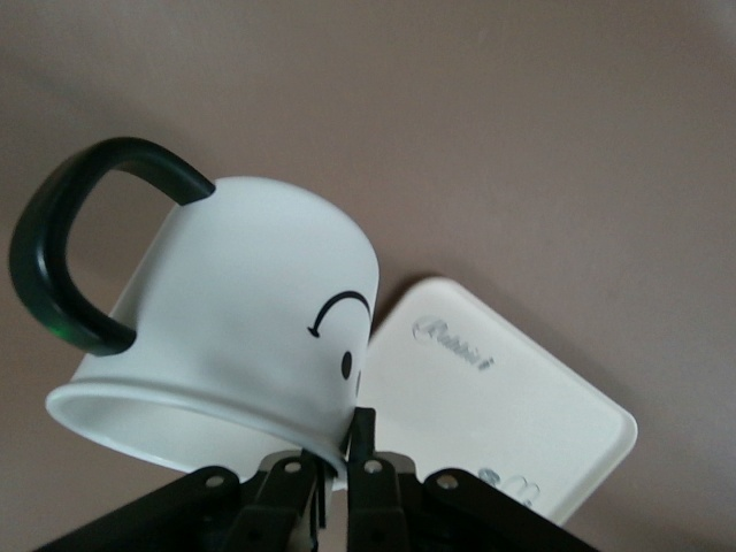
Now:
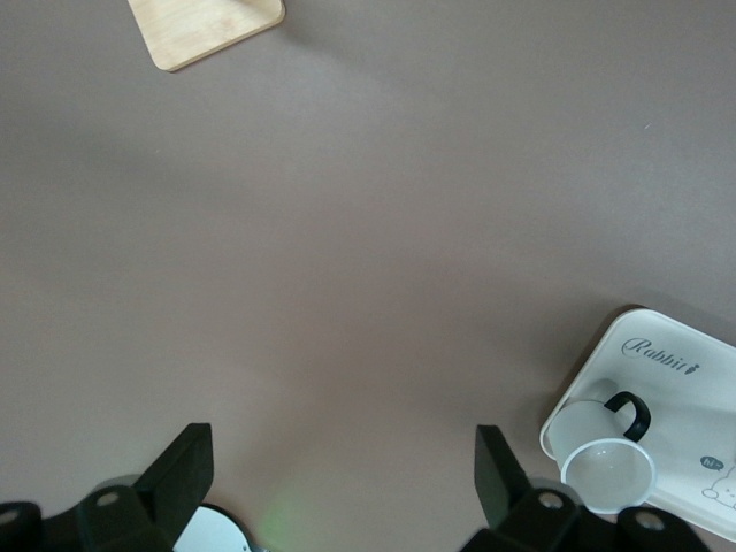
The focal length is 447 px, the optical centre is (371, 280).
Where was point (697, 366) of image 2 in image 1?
[491, 360]
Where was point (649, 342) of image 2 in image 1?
[444, 323]
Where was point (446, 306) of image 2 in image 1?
hidden
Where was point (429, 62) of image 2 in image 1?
out of view
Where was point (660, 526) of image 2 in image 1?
on the gripper
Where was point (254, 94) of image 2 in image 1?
out of view
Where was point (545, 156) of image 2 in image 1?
[351, 39]
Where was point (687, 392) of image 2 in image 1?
[476, 391]
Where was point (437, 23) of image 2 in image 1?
out of view
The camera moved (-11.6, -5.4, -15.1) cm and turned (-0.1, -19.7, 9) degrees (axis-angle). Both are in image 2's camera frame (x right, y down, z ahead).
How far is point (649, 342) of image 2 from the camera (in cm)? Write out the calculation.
In image 1: (444, 323)
Lens distortion: small
Corrected for the turn = (444, 323) rotated by (0.1, 19.7, -9) degrees = (625, 301)
Parallax in y = 301 − 342 = -41 px
Pixels from centre = 301 − 280 = 21 px
Depth = (focal length × move down − pixels from centre × move ahead) ÷ parallax = (447 × (-5.4) − 21 × (-15.1)) ÷ (-41) = (-2413.8 − (-317.1)) ÷ (-41) = -2096.7 ÷ (-41) = 51.1 cm
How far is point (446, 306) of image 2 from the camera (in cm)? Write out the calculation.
In image 1: hidden, so can't triangulate
Estimated depth ≈ 53.6 cm
